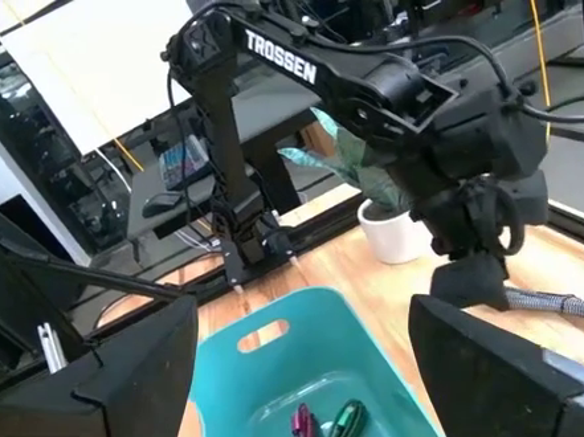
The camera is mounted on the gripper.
<question>How far do I shift left or right to line up with the teal plastic bin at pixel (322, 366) in centimetres?</question>
<answer>right: 5.2 cm</answer>
<question>Would moving the gripper 60 cm in its pointing direction leave it still before the teal plastic bin? Answer yes or no.</question>
<answer>no</answer>
<question>Gripper frame: the teal plastic bin's up/down offset from the tool axis in centimetres?</question>
<answer>down: 25.4 cm</answer>
